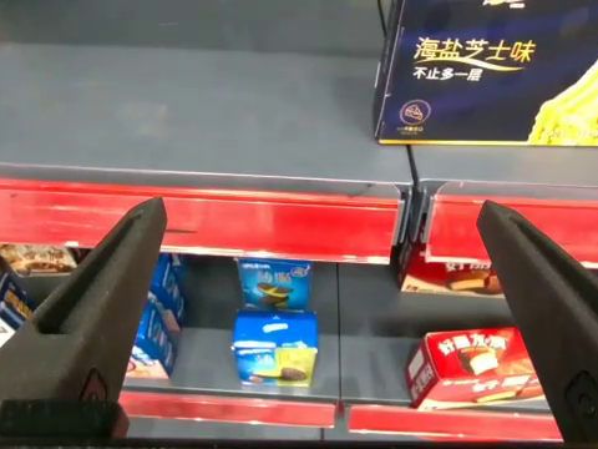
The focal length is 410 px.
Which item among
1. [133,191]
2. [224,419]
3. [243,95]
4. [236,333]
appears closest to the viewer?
[133,191]

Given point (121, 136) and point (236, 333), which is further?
point (236, 333)

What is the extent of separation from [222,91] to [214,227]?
108 millimetres

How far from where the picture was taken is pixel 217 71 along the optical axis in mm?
308

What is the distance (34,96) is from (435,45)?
0.27 metres

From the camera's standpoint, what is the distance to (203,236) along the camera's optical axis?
24.9cm

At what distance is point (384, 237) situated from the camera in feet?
0.81

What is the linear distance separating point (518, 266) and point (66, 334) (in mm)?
102

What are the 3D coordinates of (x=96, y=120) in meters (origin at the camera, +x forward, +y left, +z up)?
(0.269, 0.135, 0.069)

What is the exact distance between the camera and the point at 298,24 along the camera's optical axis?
0.35m

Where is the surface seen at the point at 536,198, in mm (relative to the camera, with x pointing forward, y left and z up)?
(235, -136, 15)

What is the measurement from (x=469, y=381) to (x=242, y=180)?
0.40m

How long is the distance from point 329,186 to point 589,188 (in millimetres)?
150

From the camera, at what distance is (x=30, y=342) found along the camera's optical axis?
2.82 inches

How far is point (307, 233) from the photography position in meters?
0.25

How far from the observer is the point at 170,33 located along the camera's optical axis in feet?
1.12

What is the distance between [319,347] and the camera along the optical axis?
0.62 m

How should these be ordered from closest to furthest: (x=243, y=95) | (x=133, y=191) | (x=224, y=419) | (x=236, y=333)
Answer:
(x=133, y=191), (x=243, y=95), (x=236, y=333), (x=224, y=419)

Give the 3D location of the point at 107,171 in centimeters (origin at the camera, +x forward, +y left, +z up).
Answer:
(24.0, 11.4, 3.1)

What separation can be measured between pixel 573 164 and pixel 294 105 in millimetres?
180

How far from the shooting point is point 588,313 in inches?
3.30

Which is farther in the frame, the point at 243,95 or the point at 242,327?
the point at 242,327
